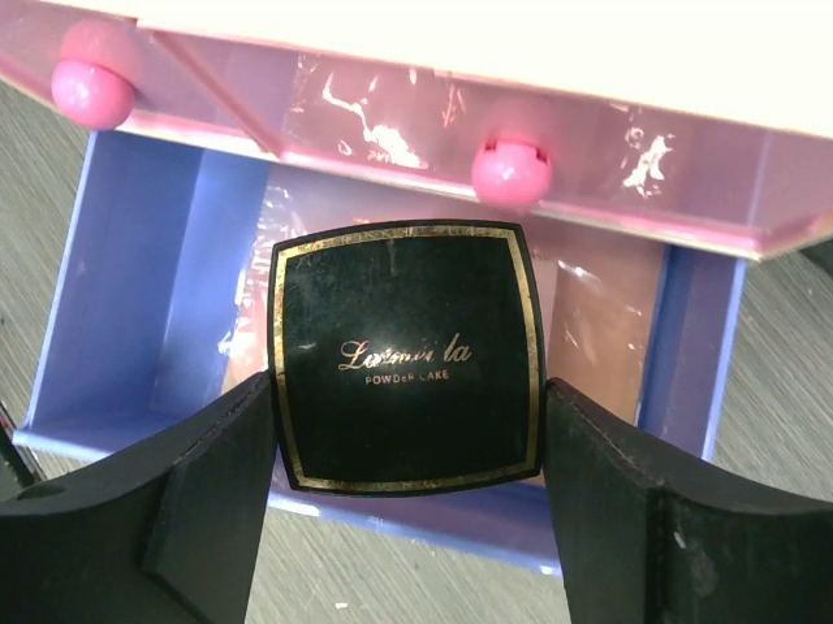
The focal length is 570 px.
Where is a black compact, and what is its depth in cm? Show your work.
Pixel: (408, 350)
Edges: (397, 223), (415, 494)
Span in pixels = √((415 - 397)² + (494 - 223)²) = 272 px
Real span ≈ 6.5 cm
Depth = focal length × real span / span in pixels = 570 × 6.5 / 272 = 13.6 cm
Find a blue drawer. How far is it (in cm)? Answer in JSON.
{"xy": [171, 195], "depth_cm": 24.8}
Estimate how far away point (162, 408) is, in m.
0.26
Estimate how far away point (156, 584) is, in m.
0.07
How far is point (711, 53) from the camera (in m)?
0.09
